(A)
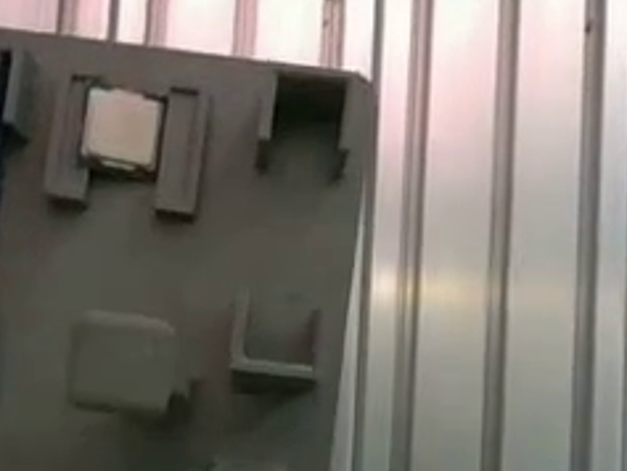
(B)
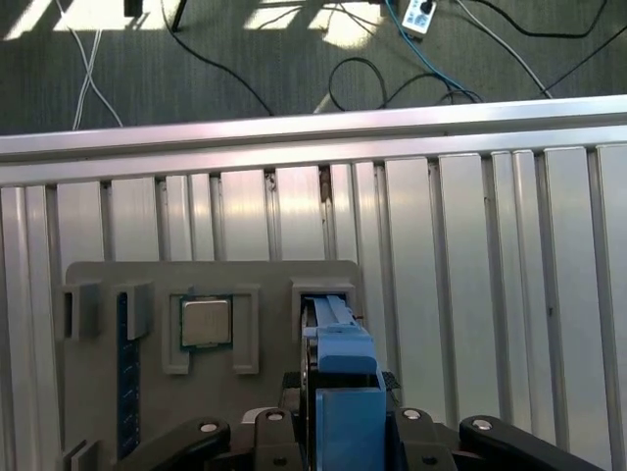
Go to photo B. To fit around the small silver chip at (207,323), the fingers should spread 3.3 cm.
